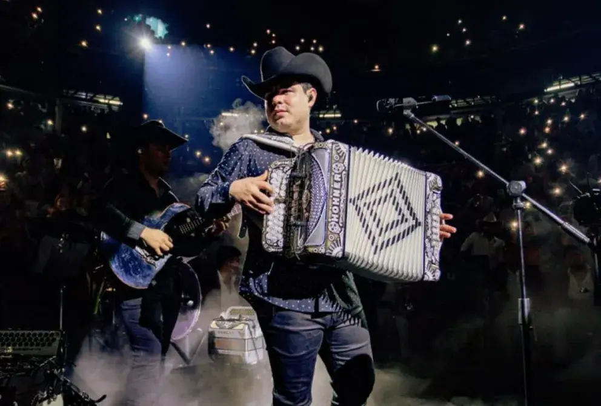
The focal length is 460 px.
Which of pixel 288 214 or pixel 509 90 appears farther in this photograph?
pixel 509 90

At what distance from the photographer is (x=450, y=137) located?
1098 centimetres

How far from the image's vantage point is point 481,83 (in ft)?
50.6

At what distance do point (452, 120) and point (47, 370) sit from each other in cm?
1027

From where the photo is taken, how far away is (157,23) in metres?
18.0

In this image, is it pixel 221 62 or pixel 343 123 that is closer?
pixel 343 123

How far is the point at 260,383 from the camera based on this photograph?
4723 millimetres

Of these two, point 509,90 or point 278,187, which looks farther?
point 509,90

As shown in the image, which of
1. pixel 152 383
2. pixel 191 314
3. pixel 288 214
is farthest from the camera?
pixel 191 314

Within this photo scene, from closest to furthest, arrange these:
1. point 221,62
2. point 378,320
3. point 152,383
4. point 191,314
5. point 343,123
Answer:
point 152,383 → point 191,314 → point 378,320 → point 343,123 → point 221,62

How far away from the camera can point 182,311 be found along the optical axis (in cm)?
500

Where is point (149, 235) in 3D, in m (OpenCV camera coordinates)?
(-1.11, 0.24, 3.38)

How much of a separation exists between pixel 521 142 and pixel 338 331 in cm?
891

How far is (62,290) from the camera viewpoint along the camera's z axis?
4797mm

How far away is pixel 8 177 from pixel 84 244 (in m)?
4.52

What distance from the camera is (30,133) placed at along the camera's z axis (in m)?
13.2

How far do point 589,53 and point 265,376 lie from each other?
1403 centimetres

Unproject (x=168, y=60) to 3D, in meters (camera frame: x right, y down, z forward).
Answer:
(-4.32, -4.64, 14.98)

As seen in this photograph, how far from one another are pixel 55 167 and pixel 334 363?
9.06m

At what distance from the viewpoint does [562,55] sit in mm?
14188

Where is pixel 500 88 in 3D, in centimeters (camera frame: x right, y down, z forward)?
(668, -384, 1533)

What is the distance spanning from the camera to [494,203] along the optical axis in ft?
25.8

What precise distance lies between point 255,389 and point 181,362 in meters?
1.35
